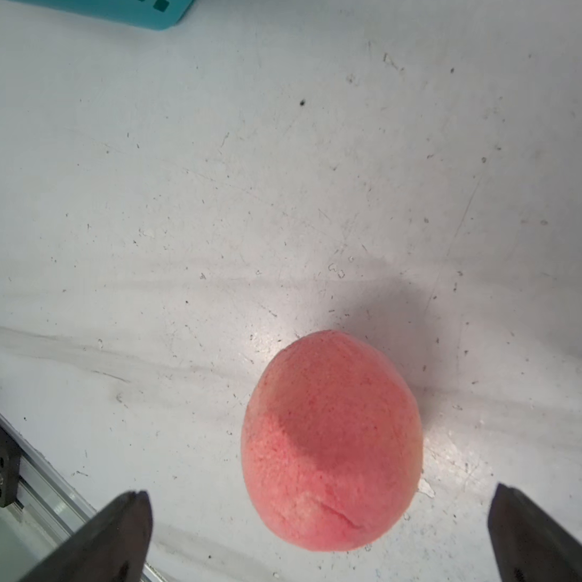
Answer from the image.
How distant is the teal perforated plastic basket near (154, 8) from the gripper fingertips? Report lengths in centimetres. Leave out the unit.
21.0
